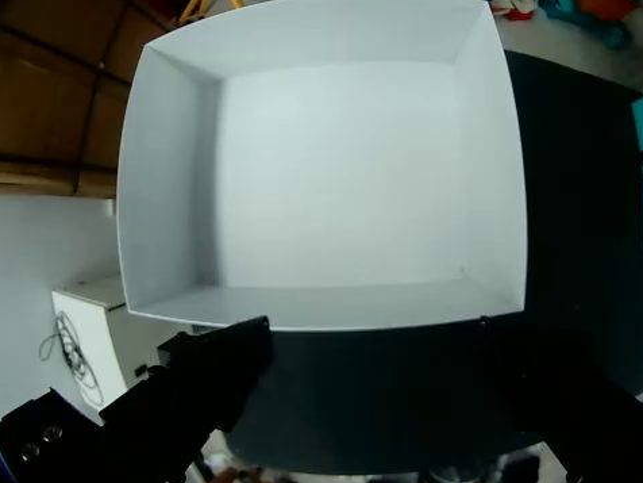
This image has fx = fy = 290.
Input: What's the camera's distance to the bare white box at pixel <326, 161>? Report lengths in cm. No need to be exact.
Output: 34
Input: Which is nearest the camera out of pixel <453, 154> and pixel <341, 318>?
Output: pixel <341, 318>
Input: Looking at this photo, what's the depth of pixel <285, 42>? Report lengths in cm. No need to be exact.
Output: 27
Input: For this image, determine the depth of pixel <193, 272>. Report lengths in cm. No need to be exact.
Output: 38
